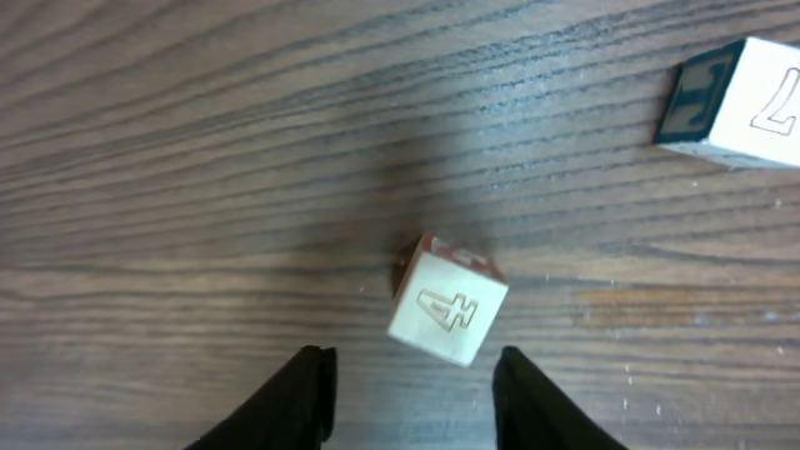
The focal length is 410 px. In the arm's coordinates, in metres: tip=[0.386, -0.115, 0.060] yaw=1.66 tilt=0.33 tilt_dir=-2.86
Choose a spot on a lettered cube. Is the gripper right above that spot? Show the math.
Lettered cube: at (454, 286)
Going straight down, the gripper lands at: (405, 320)
Error right in the picture ≈ 0.015 m
Error up in the picture ≈ 0.012 m
Picture right, in the arm's axes = (cos(yaw), sin(yaw)) = (cos(1.66), sin(1.66)) = (-0.089, 0.996)
Picture up, in the arm's axes = (-sin(yaw), cos(yaw)) = (-0.996, -0.089)
Move = error right × picture right + error up × picture up = 0.015 × (-0.089, 0.996) + 0.012 × (-0.996, -0.089) = (-0.013, 0.014) m
Target = tip + move = (0.386, -0.115) + (-0.013, 0.014) = (0.373, -0.101) m
Length of the move = √((-0.013)² + 0.014²) = 0.019 m
Lined up (within 0.02 m)? 0.019 < 0.02, so yes
